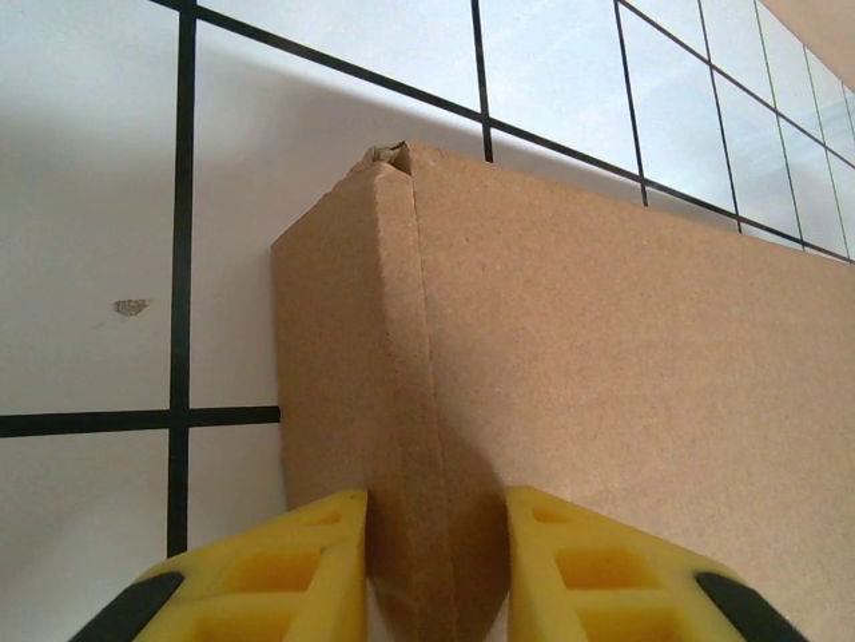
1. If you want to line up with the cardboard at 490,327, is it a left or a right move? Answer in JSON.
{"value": "right"}
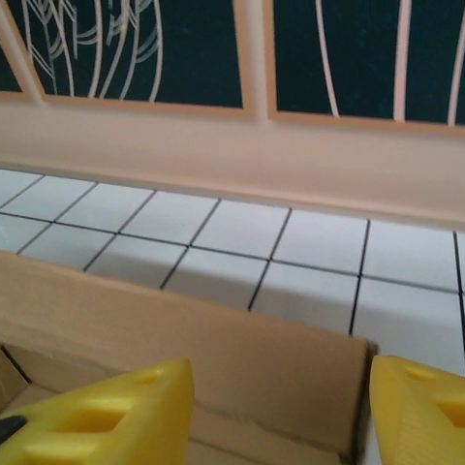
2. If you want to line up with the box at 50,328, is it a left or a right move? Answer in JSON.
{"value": "left"}
